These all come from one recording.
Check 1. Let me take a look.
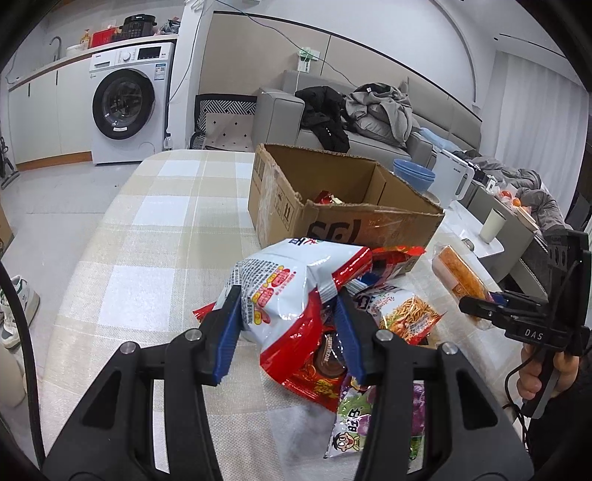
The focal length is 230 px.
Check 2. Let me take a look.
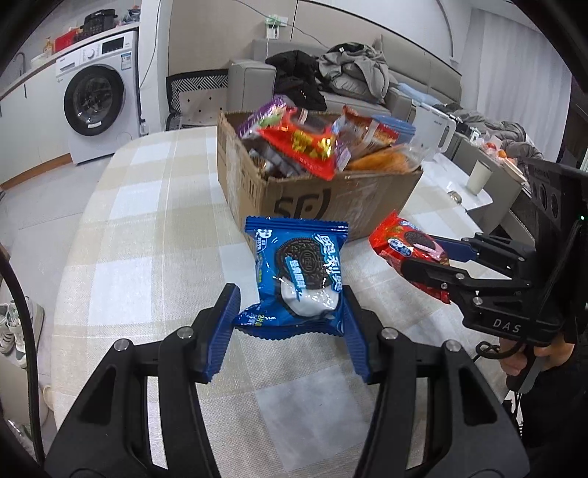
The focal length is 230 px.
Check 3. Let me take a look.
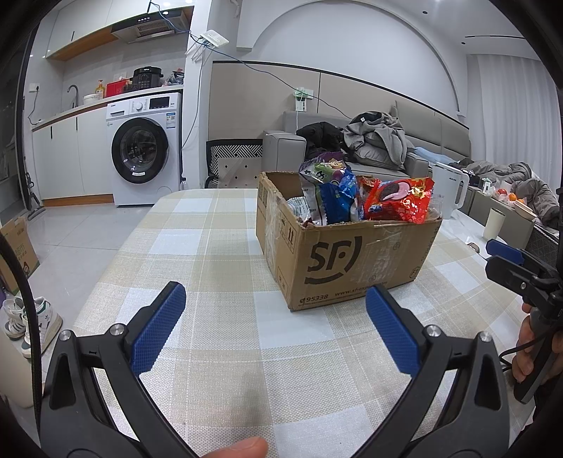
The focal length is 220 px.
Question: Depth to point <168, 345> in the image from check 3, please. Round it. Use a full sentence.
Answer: The distance between the lens and point <168, 345> in the image from check 3 is 18 centimeters.

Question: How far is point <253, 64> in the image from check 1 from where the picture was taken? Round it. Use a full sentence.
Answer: Judging by eye, point <253, 64> in the image from check 1 is 178 centimeters from the camera.

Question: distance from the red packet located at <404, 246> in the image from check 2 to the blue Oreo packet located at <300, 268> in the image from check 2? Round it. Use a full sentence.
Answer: The vector from the red packet located at <404, 246> in the image from check 2 to the blue Oreo packet located at <300, 268> in the image from check 2 has a length of 10 centimeters.

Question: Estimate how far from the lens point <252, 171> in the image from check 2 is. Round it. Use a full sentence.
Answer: Looking through the camera, point <252, 171> in the image from check 2 is about 20 centimeters away.

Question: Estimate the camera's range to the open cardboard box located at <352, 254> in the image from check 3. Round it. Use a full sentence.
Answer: The z-distance from the camera to the open cardboard box located at <352, 254> in the image from check 3 is 23 centimeters.

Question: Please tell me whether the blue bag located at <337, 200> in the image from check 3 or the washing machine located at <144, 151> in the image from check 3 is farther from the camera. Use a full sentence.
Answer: Ranking the blue bag located at <337, 200> in the image from check 3 and the washing machine located at <144, 151> in the image from check 3 by depth, the farther comes out as the washing machine.

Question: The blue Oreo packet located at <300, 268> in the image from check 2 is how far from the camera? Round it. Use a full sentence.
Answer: Measured from the camera, the blue Oreo packet located at <300, 268> in the image from check 2 is 11 centimeters away.

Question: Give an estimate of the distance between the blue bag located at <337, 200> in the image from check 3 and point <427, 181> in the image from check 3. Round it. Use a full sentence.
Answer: Measured in 3D, the distance from the blue bag located at <337, 200> in the image from check 3 to point <427, 181> in the image from check 3 is 14 centimeters.

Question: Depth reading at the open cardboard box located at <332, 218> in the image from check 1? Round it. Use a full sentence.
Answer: Along the camera's viewing axis, the open cardboard box located at <332, 218> in the image from check 1 is 22 centimeters out.

